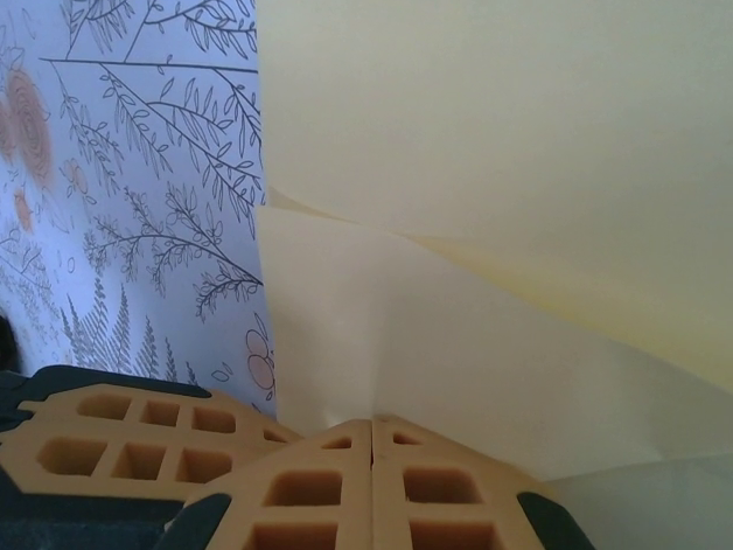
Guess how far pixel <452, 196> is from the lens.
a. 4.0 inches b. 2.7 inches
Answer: b. 2.7 inches
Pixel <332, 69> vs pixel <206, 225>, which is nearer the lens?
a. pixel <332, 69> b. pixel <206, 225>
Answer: a. pixel <332, 69>
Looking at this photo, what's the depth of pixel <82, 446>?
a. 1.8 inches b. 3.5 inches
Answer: b. 3.5 inches
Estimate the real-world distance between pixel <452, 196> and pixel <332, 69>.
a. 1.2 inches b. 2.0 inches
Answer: a. 1.2 inches
